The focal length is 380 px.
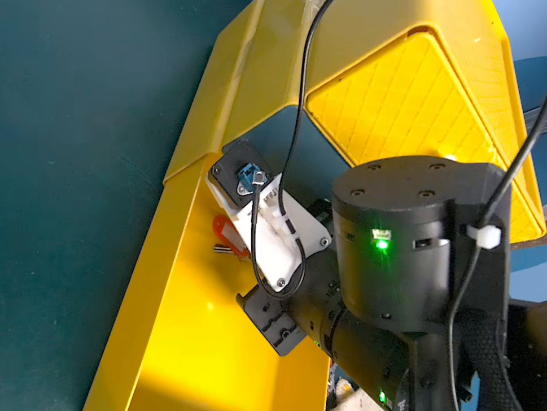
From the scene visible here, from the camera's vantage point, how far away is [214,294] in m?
0.33

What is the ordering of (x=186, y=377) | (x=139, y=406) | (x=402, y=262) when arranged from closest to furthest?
(x=402, y=262)
(x=139, y=406)
(x=186, y=377)

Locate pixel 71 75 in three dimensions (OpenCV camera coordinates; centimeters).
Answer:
(-15.5, -9.3, 26.9)

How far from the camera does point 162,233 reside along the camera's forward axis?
272mm

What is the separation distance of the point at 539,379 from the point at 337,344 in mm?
85

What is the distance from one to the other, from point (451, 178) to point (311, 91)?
0.09 m

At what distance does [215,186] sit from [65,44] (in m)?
0.17

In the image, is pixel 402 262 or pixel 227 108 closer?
pixel 402 262

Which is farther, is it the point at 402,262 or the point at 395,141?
the point at 395,141

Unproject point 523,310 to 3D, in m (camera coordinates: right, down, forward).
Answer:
(0.114, 0.046, 0.199)

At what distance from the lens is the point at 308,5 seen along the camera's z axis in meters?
0.27

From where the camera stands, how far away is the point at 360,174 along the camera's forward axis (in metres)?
0.19

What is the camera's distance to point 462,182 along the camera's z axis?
168 mm

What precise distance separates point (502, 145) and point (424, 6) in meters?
0.10

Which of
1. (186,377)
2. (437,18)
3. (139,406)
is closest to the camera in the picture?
(437,18)

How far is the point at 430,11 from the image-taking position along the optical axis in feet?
0.63

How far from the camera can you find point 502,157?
0.24 m

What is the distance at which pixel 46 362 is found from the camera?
0.702 ft

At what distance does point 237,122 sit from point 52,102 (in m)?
0.14

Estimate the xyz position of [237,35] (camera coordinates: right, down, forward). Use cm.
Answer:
(-3.4, -13.8, 33.3)

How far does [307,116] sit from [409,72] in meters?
0.06

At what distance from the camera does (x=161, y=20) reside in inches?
13.90

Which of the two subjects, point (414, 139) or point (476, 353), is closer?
point (476, 353)
